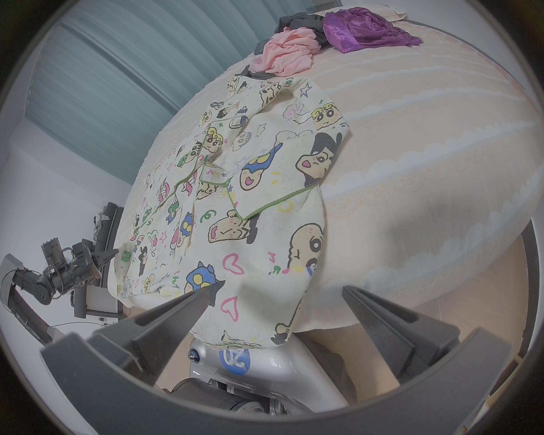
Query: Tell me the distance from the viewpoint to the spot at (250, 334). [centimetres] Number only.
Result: 9.9
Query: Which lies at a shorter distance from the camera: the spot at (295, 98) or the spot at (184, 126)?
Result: spot at (295, 98)
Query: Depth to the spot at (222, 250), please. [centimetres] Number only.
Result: 13.0
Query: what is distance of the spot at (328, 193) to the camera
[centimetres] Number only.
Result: 11.4
